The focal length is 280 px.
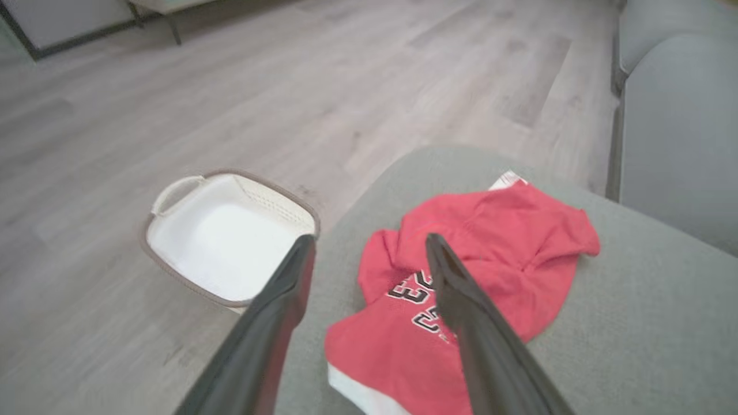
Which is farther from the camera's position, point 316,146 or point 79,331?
point 316,146

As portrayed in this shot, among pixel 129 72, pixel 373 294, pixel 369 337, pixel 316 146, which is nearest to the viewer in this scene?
pixel 369 337

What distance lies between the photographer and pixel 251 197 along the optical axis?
62.5 cm

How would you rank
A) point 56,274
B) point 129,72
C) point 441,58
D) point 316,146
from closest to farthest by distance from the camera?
point 56,274
point 316,146
point 129,72
point 441,58

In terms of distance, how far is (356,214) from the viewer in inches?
12.84

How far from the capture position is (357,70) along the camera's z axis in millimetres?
1219

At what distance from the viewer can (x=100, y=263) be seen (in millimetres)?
621

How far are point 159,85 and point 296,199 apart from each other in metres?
0.937

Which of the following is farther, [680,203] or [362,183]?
[362,183]

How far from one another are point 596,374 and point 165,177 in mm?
985

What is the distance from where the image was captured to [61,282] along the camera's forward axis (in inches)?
23.10

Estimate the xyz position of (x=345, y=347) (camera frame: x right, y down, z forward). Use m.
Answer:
(-0.016, 0.088, 0.194)

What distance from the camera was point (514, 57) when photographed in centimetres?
143.1

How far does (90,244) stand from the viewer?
2.122ft

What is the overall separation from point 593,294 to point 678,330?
77mm

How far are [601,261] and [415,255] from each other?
0.201 meters

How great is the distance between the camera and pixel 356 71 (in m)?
1.213

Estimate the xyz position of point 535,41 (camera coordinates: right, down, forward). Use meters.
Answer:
(0.967, -1.040, 1.592)

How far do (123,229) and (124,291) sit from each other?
18.0cm

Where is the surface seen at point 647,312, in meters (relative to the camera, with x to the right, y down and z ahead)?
(0.255, 0.084, 0.247)

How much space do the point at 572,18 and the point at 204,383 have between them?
2.803 m

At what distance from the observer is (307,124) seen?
3.191ft

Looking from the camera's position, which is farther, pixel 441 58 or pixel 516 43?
pixel 516 43
